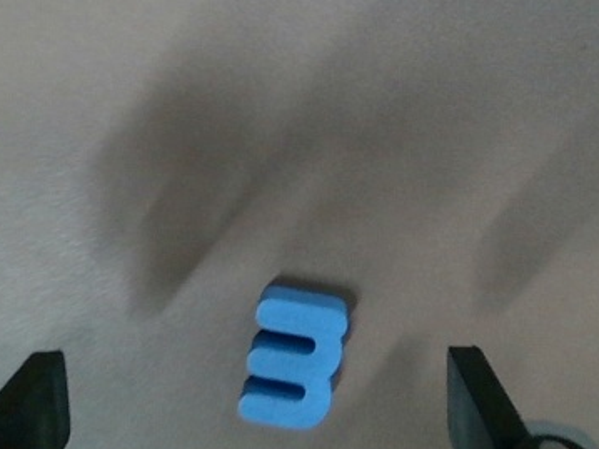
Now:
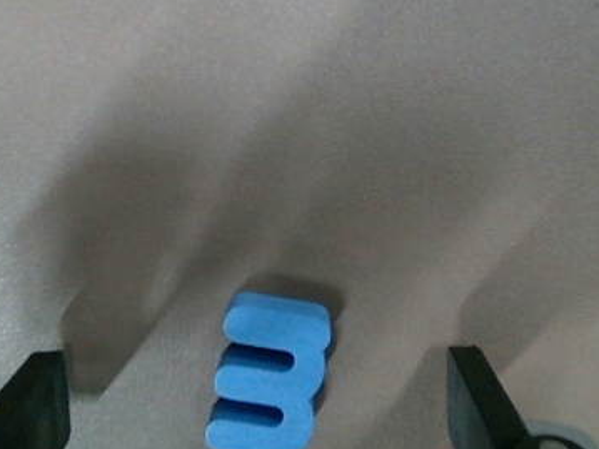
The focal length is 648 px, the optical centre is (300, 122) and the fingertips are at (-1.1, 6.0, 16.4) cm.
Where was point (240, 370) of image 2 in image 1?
[269, 353]
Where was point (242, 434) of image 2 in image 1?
[270, 407]
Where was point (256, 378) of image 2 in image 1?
[282, 359]
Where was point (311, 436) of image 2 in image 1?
[328, 410]
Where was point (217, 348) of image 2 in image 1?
[249, 332]
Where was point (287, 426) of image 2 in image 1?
[308, 401]
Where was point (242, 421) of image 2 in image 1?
[270, 396]
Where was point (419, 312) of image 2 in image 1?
[425, 305]
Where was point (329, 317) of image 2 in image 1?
[346, 310]
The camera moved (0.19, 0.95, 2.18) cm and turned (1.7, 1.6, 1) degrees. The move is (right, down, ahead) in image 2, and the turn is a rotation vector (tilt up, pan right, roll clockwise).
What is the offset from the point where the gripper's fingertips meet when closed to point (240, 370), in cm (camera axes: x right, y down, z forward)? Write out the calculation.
In image 1: (269, 353)
Lens distortion: small
Without the rotation = (269, 353) rotated by (-1.7, -1.6, -1) degrees = (255, 376)
Parallax in x = 255 − 240 = 15 px
Pixels from centre = 255 − 300 = -45 px
Depth = (focal length × move right − pixels from centre × move ahead) ÷ parallax = (648 × 0.19 − (-45) × 2.18) ÷ 15 = (123.12 − (-98.1)) ÷ 15 = 221.22 ÷ 15 = 14.7 cm
Right of the camera = (x − centre x) × depth ÷ focal length = (240 − 300) × 14.7 ÷ 648 = -1.4 cm
Down from the camera = (y − centre y) × depth ÷ focal length = (370 − 122) × 14.7 ÷ 648 = 5.6 cm
From the fingertips = (right, down, depth) − fingertips = (-1.4, 5.6, 14.7) − (-1.1, 6.0, 16.4) = (-0.3, -0.4, -1.7) cm
Between the fingers? yes
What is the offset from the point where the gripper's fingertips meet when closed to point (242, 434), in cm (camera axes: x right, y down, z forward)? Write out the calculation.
In image 1: (270, 407)
Lens distortion: small
Without the rotation = (270, 407) rotated by (-1.7, -1.6, -1) degrees = (257, 431)
Parallax in x = 257 − 242 = 15 px
Pixels from centre = 257 − 300 = -43 px
Depth = (focal length × move right − pixels from centre × move ahead) ÷ parallax = (648 × 0.19 − (-43) × 2.18) ÷ 15 = (123.12 − (-93.74)) ÷ 15 = 216.86 ÷ 15 = 14.5 cm
Right of the camera = (x − centre x) × depth ÷ focal length = (242 − 300) × 14.5 ÷ 648 = -1.3 cm
Down from the camera = (y − centre y) × depth ÷ focal length = (434 − 122) × 14.5 ÷ 648 = 7.0 cm
From the fingertips = (right, down, depth) − fingertips = (-1.3, 7.0, 14.5) − (-1.1, 6.0, 16.4) = (-0.2, 1.0, -1.9) cm
Between the fingers? yes
